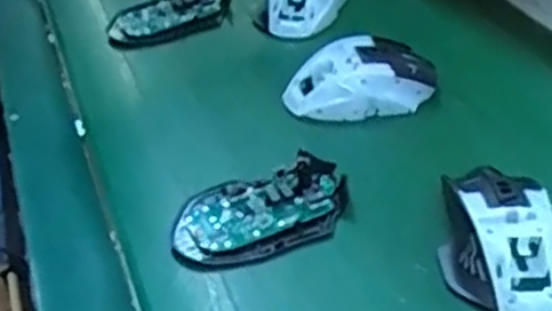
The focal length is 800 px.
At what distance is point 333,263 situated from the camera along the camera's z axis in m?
0.480

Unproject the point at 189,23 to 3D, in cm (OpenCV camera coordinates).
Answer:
(-7.8, -11.9, 72.1)

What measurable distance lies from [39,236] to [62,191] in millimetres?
46

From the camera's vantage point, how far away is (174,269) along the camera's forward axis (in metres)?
0.484

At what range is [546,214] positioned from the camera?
458mm

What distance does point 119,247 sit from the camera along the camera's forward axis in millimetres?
502

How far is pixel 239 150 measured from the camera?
565 millimetres

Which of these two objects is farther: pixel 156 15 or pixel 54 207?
pixel 156 15

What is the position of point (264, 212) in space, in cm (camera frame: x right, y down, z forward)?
(-0.7, 3.6, 50.7)

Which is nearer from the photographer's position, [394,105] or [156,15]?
[394,105]

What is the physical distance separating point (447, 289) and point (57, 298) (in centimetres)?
22.7

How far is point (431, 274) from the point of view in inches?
18.24

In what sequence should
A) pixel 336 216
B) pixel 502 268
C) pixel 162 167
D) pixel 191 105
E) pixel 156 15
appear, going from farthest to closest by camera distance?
pixel 156 15, pixel 191 105, pixel 162 167, pixel 336 216, pixel 502 268

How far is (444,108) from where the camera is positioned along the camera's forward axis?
59.9 centimetres

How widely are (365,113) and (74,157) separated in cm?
21.6

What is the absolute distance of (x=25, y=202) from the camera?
0.537 metres

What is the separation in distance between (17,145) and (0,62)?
14.1 centimetres

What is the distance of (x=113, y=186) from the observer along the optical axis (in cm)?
55.8

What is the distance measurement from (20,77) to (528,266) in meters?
0.442

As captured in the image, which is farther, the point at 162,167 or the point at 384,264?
the point at 162,167

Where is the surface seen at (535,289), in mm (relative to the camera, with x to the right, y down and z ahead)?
(144, 75, 441)

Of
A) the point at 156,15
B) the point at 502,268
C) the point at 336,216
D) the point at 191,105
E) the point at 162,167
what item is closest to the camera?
the point at 502,268

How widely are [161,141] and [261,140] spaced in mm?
76
